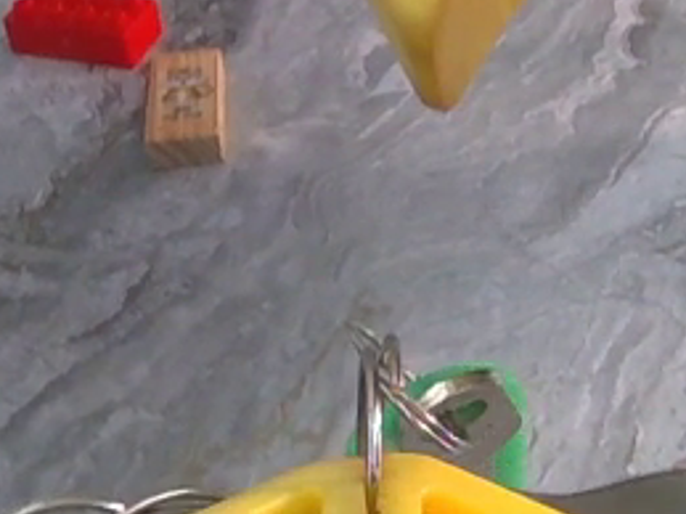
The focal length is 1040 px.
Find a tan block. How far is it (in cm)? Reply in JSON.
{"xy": [186, 80], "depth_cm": 43.1}
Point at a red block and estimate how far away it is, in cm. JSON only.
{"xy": [67, 22], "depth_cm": 46.5}
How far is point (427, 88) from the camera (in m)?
0.103
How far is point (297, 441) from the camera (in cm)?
30.7
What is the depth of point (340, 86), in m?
0.445
